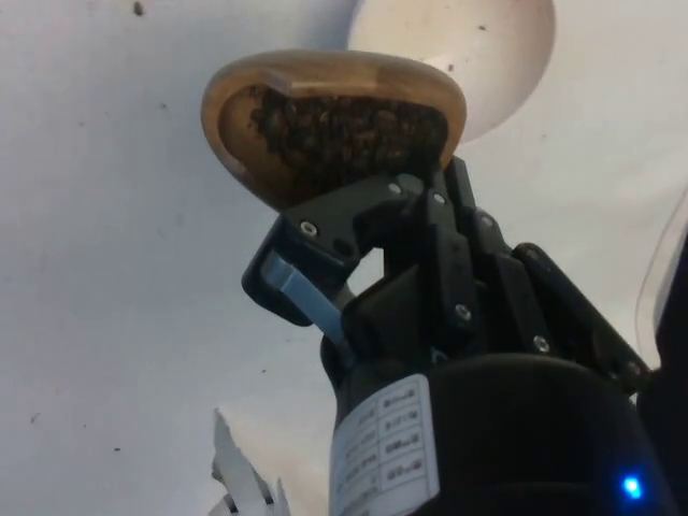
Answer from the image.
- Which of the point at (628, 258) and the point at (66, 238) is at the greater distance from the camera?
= point at (628, 258)
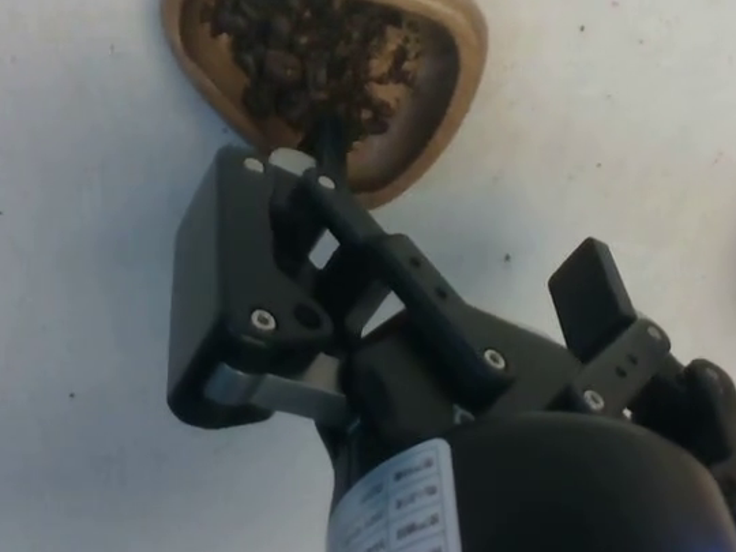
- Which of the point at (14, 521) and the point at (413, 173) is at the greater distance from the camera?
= point at (14, 521)
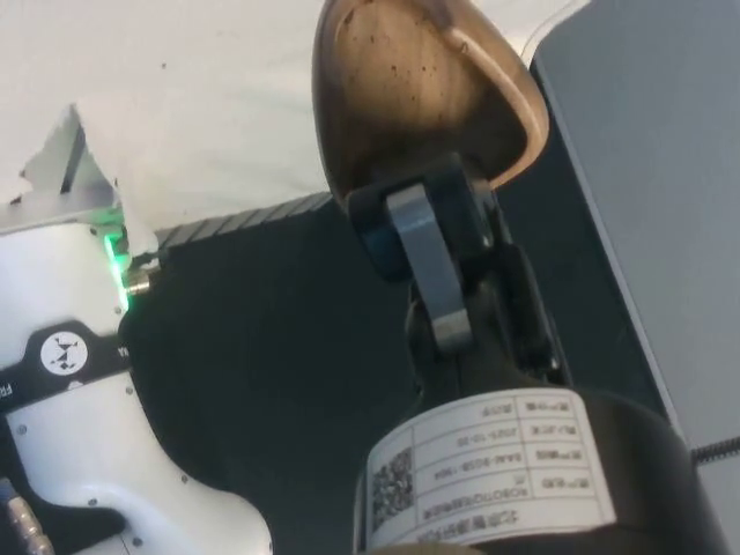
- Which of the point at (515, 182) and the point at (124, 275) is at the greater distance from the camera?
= point at (515, 182)
